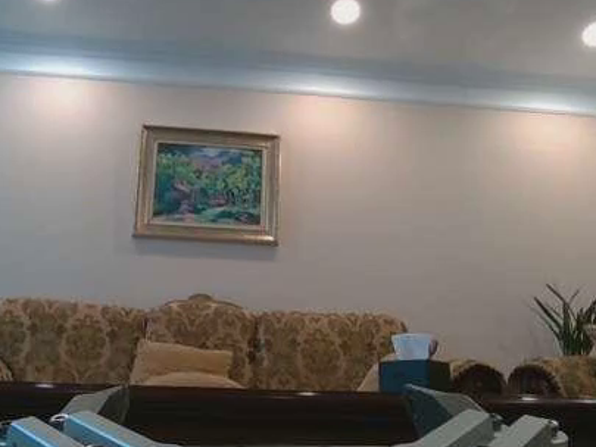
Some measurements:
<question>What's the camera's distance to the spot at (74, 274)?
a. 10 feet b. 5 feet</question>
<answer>a.</answer>
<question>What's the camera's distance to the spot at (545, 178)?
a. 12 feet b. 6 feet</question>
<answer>a.</answer>
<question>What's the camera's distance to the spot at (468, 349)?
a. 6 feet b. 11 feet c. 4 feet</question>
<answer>b.</answer>
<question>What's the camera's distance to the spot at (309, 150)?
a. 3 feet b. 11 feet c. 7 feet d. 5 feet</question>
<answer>b.</answer>
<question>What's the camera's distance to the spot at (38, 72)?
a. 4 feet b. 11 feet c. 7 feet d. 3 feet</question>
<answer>b.</answer>
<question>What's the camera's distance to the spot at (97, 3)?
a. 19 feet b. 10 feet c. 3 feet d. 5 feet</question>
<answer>b.</answer>
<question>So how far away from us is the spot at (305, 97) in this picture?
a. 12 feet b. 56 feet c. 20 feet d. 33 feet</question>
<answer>a.</answer>
